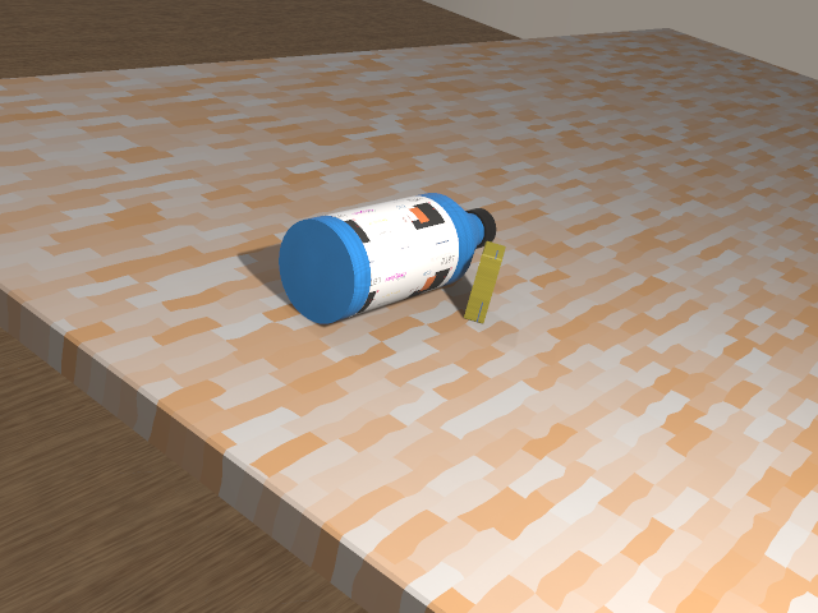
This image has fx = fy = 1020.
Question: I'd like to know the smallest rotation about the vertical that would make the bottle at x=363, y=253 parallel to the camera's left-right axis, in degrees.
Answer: approximately 49 deg

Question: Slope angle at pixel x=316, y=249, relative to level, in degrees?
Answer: approximately 90 deg

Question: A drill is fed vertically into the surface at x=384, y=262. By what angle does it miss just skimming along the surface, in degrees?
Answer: approximately 27 deg

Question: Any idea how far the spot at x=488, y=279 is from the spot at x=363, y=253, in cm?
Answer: approximately 10.5 centimetres

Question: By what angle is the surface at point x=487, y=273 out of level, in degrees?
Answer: approximately 90 deg

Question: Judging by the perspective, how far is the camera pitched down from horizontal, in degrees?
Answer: approximately 27 deg

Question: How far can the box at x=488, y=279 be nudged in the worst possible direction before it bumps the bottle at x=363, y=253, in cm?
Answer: approximately 0.6 centimetres

